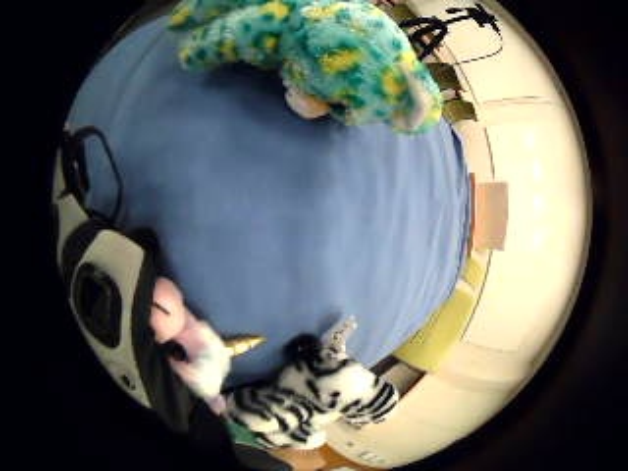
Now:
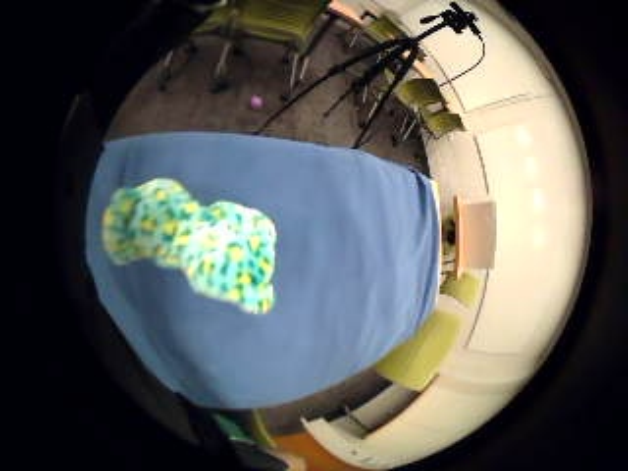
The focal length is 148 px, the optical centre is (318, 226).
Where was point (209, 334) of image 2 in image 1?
[271, 206]
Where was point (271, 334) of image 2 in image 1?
[369, 232]
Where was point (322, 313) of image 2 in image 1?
[413, 219]
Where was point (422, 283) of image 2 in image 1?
[459, 239]
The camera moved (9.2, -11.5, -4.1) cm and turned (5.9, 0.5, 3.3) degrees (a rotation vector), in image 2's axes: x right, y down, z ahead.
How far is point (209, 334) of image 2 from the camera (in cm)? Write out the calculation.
Match in image 1: (271, 206)
Lens distortion: too large to triangulate
Depth ≈ 10.8 cm
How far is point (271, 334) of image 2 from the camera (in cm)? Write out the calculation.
Match in image 1: (369, 232)
Lens distortion: too large to triangulate
Depth ≈ 14.6 cm
